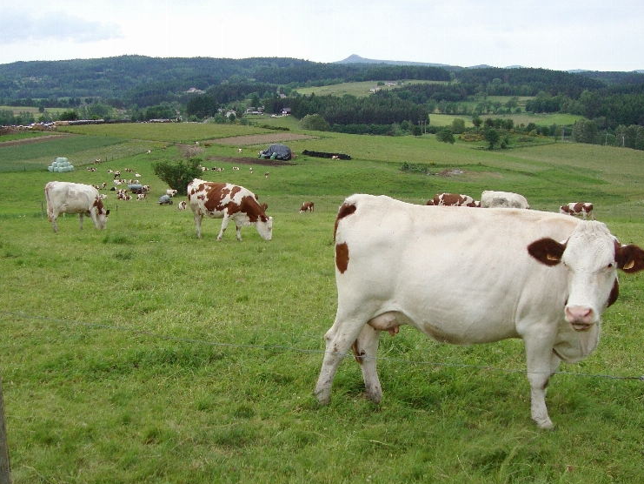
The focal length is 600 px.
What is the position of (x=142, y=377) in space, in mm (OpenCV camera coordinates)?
(-2237, 1688, 7367)

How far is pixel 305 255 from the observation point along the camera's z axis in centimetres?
1610

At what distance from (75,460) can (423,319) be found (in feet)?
12.3

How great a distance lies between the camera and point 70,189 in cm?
2160

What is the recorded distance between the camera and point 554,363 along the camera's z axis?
265 inches

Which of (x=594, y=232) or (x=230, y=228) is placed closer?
(x=594, y=232)

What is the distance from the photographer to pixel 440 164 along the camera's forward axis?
75.7m

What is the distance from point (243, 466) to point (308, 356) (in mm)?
2904

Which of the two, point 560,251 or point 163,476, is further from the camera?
point 560,251

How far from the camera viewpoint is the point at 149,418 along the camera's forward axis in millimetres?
6211

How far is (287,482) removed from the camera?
5.10 meters

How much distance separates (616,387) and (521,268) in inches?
94.0

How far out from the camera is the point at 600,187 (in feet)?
197

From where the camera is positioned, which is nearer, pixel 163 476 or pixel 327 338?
pixel 163 476

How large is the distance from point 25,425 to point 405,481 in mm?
3819

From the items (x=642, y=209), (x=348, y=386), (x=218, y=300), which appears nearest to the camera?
(x=348, y=386)

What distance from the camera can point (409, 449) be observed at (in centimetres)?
579

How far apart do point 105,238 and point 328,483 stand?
14.5 m

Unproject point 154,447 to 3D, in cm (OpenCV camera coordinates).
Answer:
(-160, 196, 562)

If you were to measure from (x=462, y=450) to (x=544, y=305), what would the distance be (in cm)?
173

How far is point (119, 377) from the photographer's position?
7378mm

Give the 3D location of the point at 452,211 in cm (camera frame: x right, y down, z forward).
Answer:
(147, -34, 685)

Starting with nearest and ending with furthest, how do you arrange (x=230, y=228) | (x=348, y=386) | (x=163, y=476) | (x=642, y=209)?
(x=163, y=476), (x=348, y=386), (x=230, y=228), (x=642, y=209)
